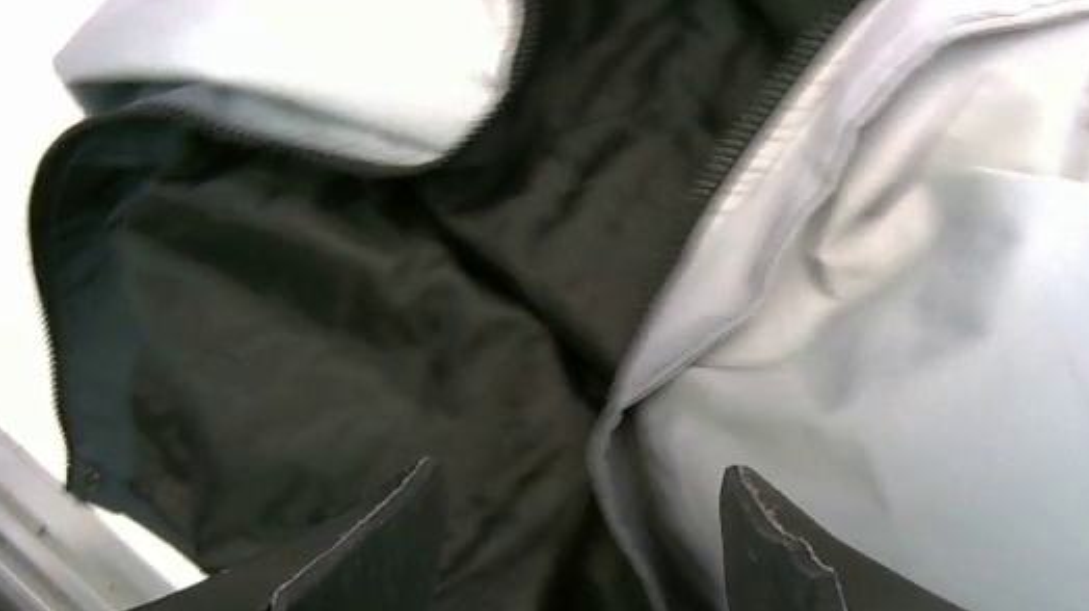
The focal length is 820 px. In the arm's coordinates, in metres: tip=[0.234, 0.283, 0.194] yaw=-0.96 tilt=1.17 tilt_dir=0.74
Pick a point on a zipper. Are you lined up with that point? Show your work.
Zipper: pixel (86, 485)
Going straight down, the gripper lands at: (667, 523)
Gap right in the picture ≈ -0.270 m
Gap up in the picture ≈ 0.026 m
Picture right, in the arm's axes = (cos(yaw), sin(yaw)) = (cos(-0.96), sin(-0.96)) = (0.574, -0.819)
Picture up, in the arm's axes = (-sin(yaw), cos(yaw)) = (0.819, 0.574)
Move = gap right * picture right + gap up * picture up = -0.270 * (0.574, -0.819) + 0.026 * (0.819, 0.574) = (-0.134, 0.236) m
Goal = tip + move = (0.234, 0.283) + (-0.134, 0.236) = (0.100, 0.519) m
Distance to move = sqrt((-0.134)^2 + 0.236^2) = 0.271 m
Lined up (within 0.02 m)? 0.271 >= 0.02, so no
